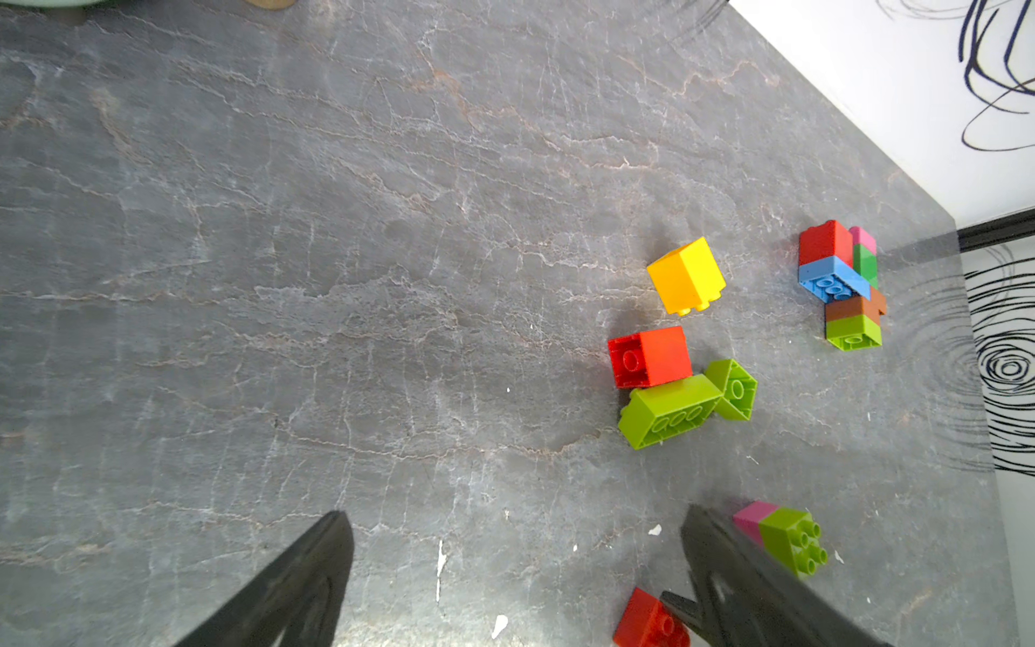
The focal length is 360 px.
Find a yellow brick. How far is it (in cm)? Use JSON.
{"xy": [686, 274], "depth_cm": 25.6}
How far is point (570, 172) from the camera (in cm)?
26.3
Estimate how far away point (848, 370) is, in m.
0.39
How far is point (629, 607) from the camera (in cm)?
22.2
